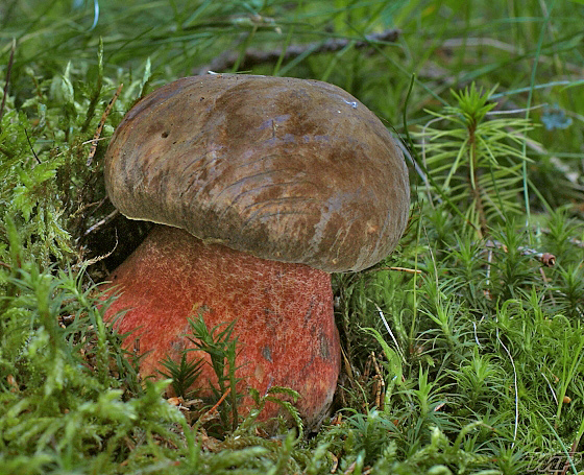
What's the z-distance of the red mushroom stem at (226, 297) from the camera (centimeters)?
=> about 22.8 centimeters
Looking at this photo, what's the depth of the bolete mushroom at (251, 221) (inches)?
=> about 8.0 inches
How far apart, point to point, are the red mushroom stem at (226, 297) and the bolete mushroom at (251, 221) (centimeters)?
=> about 3.4 centimeters
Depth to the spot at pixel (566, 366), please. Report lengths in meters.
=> about 0.237 meters
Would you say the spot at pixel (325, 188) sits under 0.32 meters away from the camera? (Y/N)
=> Y
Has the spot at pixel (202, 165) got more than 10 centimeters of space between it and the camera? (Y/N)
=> Y
